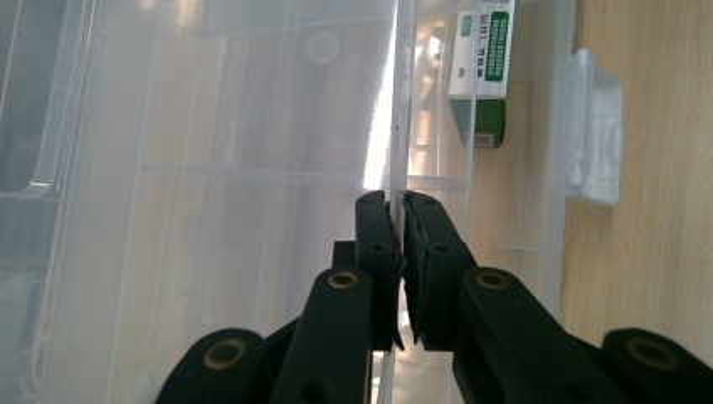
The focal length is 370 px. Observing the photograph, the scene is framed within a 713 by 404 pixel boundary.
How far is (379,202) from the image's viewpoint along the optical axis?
0.118 m

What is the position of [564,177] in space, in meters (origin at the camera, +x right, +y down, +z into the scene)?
(0.091, -0.010, 0.159)

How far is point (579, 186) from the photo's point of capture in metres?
0.158

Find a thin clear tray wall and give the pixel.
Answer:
(396, 101)

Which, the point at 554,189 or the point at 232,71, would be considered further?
the point at 232,71

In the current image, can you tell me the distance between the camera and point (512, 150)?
260 millimetres

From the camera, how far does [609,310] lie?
0.230 m

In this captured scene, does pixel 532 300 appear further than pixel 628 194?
No

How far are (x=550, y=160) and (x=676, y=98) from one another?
0.460 feet

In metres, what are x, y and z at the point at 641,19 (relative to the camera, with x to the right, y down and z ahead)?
(0.191, -0.121, 0.241)

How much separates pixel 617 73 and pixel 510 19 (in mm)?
119

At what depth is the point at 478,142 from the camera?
256 millimetres

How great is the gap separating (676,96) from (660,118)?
0.016 metres

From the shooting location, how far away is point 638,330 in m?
0.060

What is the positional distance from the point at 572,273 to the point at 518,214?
1.99 inches

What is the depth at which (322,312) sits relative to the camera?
0.065 m

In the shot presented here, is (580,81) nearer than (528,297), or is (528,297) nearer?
(528,297)

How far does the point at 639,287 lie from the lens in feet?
0.741
